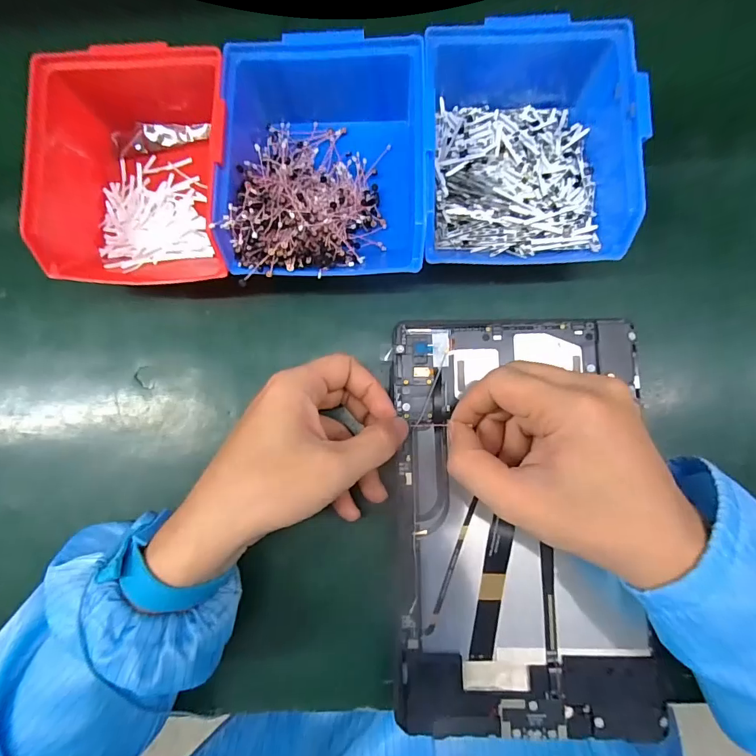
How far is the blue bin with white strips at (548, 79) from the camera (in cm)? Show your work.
Edge pixels: (537, 15), (537, 265)
Real size ≈ 16.2 cm
Size in pixels = 265 − 15 = 250 px
Focal length ≈ 430 px
Distance from the camera = focal length × real size / size in pixels = 430 × 16.2 / 250 = 27.9 cm
